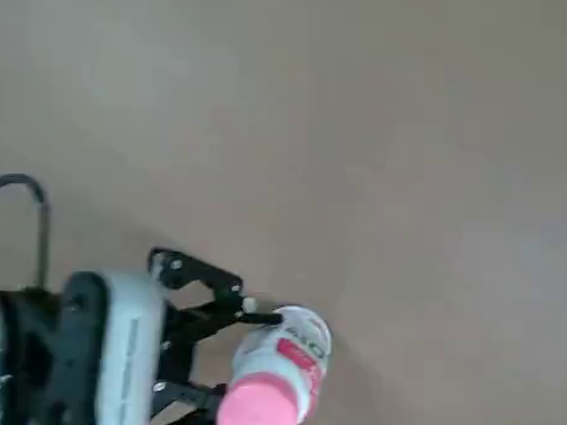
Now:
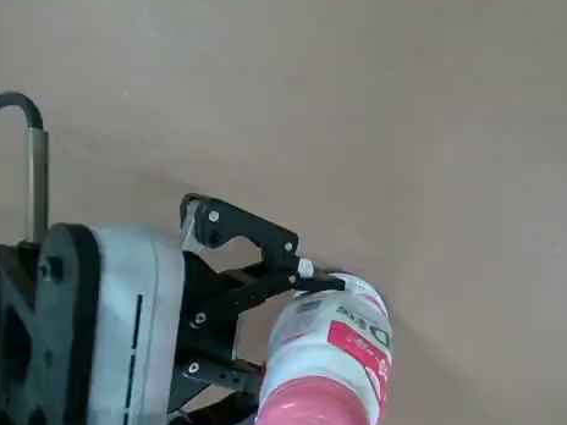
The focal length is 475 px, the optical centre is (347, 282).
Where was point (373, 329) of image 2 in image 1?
[311, 344]
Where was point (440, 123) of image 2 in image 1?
[371, 191]
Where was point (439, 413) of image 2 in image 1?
[372, 417]
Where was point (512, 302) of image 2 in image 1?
[428, 328]
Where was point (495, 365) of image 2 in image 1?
[416, 378]
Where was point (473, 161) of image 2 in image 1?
[397, 220]
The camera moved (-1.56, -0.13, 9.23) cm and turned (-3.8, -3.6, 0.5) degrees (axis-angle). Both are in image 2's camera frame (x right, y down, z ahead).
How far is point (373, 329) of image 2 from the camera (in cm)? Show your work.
Match in image 1: (311, 344)
Lens distortion: small
With the camera's turn undone = (311, 344) rotated by (3.8, 3.6, -0.5) degrees = (341, 312)
Parallax in x = 341 - 373 = -32 px
Pixels from centre = 341 - 347 = -6 px
Depth = (focal length * move right - pixels from centre * move ahead) / parallax = (475 * (-1.56) - (-6) * 9.23) / (-32) = (-741 - (-55.38)) / (-32) = -685.62 / (-32) = 21.4 cm
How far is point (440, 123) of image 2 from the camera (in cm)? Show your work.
Match in image 1: (371, 191)
Lens distortion: small
With the camera's turn undone = (371, 191) rotated by (3.8, 3.6, -0.5) degrees = (401, 157)
Parallax in x = 401 - 440 = -39 px
Pixels from centre = 401 - 347 = 54 px
Depth = (focal length * move right - pixels from centre * move ahead) / parallax = (475 * (-1.56) - 54 * 9.23) / (-39) = (-741 - 498.42) / (-39) = -1239.42 / (-39) = 31.8 cm
